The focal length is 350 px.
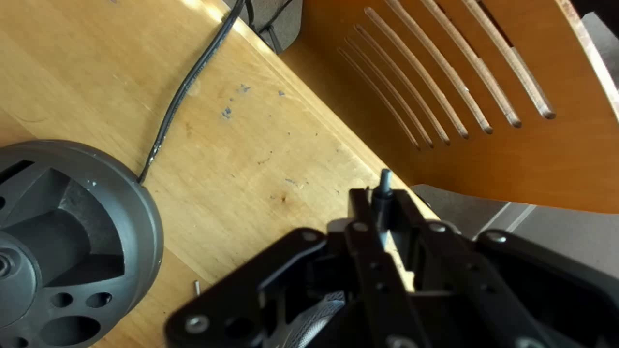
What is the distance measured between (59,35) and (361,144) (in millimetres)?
267

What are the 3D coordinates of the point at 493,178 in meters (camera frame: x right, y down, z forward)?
(0.229, 0.004, 0.449)

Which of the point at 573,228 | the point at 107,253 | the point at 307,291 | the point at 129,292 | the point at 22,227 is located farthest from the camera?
the point at 573,228

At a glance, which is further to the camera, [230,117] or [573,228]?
[573,228]

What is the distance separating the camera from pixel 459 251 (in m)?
0.108

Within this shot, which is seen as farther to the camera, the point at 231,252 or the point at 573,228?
the point at 573,228

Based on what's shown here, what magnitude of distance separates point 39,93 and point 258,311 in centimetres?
30.6

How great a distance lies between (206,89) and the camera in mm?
304

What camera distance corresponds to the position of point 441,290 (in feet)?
0.337

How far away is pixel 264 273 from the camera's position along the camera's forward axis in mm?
101

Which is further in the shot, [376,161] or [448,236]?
[376,161]

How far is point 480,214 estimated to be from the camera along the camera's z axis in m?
1.188

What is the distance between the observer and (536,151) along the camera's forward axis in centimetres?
37.0

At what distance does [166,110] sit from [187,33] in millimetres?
66

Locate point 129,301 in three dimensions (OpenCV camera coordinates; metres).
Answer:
(-0.139, 0.096, 0.271)

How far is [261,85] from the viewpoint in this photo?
0.309 meters

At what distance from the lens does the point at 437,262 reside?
0.105m

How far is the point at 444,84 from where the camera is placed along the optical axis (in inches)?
16.98

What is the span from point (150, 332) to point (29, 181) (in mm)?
172

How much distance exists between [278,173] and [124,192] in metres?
0.126

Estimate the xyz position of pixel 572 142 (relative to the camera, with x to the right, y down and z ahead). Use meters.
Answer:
(0.241, -0.031, 0.329)

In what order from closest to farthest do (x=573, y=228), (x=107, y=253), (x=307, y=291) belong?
(x=307, y=291), (x=107, y=253), (x=573, y=228)

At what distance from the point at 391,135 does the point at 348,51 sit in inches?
6.61
